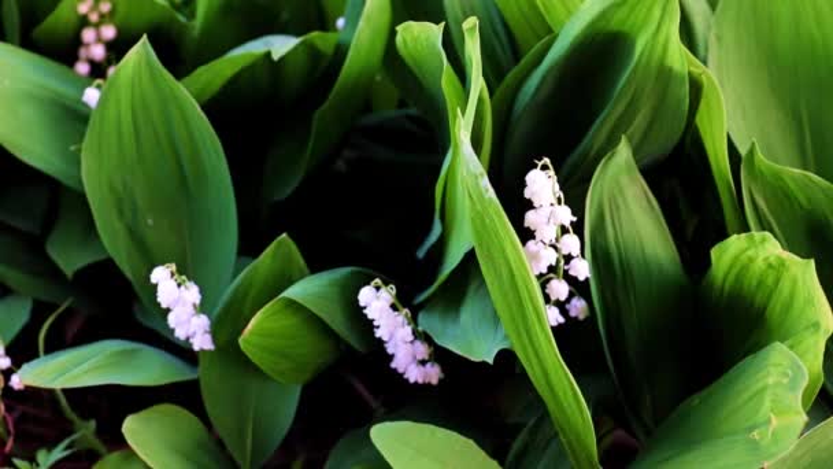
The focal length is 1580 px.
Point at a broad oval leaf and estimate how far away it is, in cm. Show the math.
Location: (637, 290)
Endpoints: (615, 150), (659, 421)
Apparent span = sqrt((659 - 615)**2 + (421 - 150)**2) = 275 px
Physical span ~ 9.8 cm
Depth = focal length * physical span / apparent span = 1580 * 9.8 / 275 = 56.3 cm
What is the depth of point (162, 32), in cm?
71.4
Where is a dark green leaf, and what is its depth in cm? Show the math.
Location: (159, 180)
Endpoints: (126, 56), (203, 309)
Apparent span = sqrt((203 - 126)**2 + (309 - 56)**2) = 264 px
Physical span ~ 10.7 cm
Depth = focal length * physical span / apparent span = 1580 * 10.7 / 264 = 64.0 cm
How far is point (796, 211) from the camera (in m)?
0.566
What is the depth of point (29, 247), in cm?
70.9
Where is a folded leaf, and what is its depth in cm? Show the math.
Location: (106, 366)
Endpoints: (19, 370), (192, 366)
Apparent span = sqrt((192 - 19)**2 + (370 - 366)**2) = 173 px
Physical span ~ 6.6 cm
Depth = focal length * physical span / apparent span = 1580 * 6.6 / 173 = 60.3 cm
